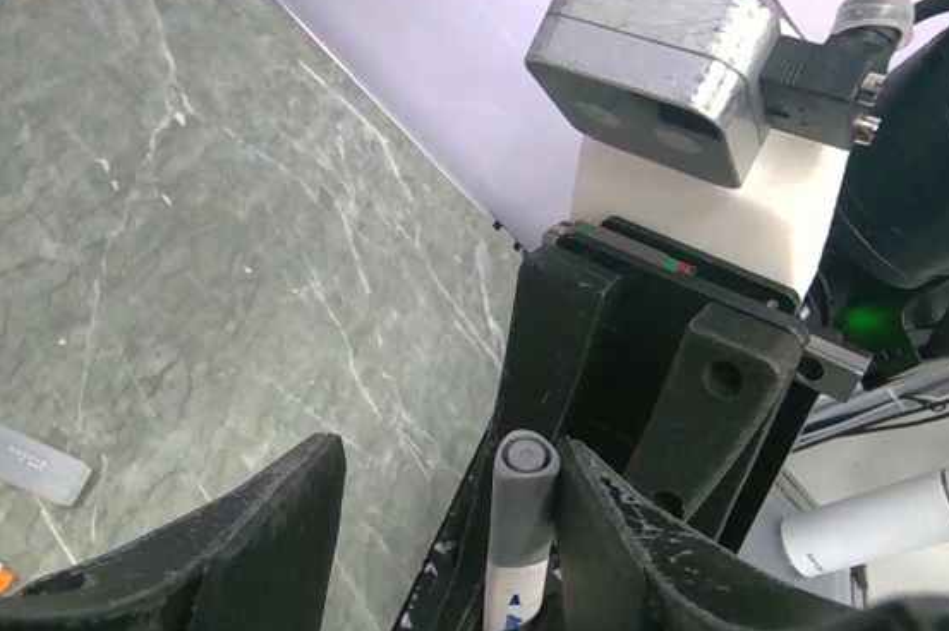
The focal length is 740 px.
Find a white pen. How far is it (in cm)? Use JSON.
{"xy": [525, 460], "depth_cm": 13.3}
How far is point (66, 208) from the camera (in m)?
0.429
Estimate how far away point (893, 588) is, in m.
1.034
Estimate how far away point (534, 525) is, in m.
0.139
